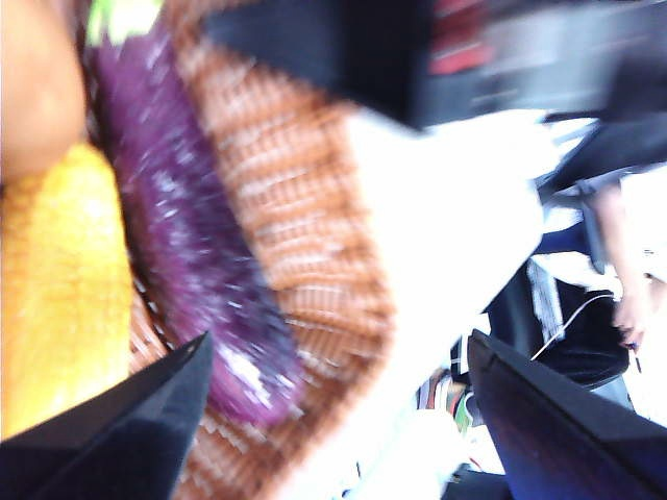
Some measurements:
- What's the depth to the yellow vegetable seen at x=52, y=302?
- about 0.17 m
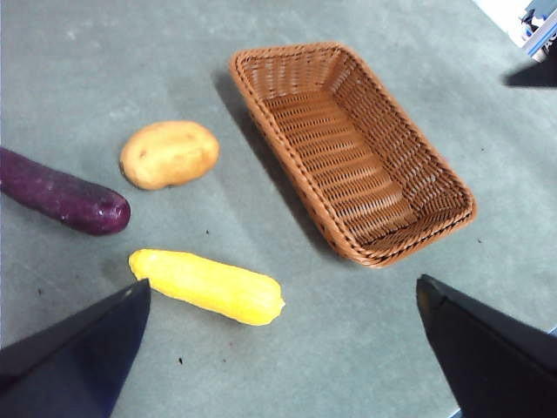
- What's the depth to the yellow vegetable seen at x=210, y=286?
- about 0.32 m
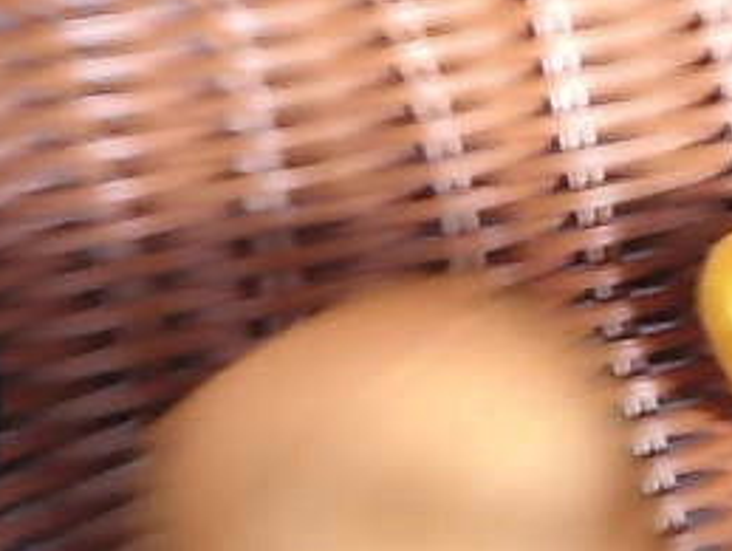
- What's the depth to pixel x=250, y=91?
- about 0.19 m
